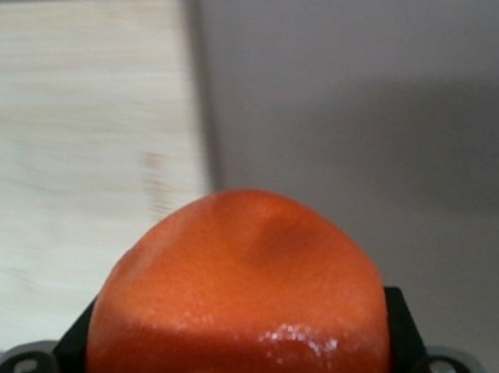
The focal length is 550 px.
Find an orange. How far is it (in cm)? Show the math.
Pixel: (240, 339)
Edges: (90, 322), (385, 322)
Apparent size = 385 - 90 = 295 px
True size ≈ 6.7 cm
Depth = focal length · true size / apparent size = 550 · 6.7 / 295 = 12.5 cm
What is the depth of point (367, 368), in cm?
11.7
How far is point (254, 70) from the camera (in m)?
0.288
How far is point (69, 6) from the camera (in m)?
0.271
